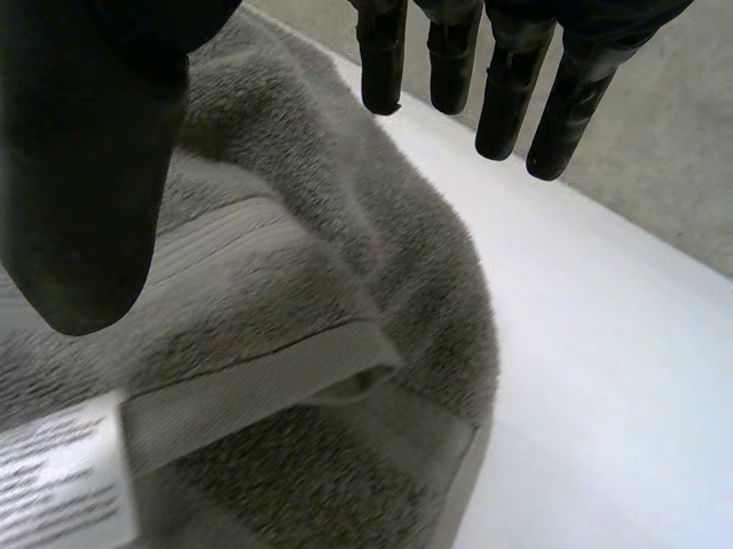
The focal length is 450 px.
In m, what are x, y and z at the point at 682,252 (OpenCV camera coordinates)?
(0.431, -0.025, 0.603)

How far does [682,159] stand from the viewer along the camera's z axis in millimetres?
578

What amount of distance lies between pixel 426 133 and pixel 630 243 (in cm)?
30.6

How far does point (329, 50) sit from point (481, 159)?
35.8cm

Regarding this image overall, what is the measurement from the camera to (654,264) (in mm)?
538

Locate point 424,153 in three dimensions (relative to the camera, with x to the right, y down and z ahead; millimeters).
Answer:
(82, -155, 596)

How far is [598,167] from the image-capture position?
2.075 ft

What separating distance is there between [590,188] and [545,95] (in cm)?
14.7

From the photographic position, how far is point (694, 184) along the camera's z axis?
0.58 m

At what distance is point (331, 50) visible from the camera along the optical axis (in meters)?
0.79

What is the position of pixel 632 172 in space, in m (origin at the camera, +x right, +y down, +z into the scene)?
(0.369, -0.135, 0.611)

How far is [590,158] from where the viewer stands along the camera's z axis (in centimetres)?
63.4

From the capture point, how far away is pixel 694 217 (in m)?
0.59

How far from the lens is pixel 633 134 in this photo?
597 mm

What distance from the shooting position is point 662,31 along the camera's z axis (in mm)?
548
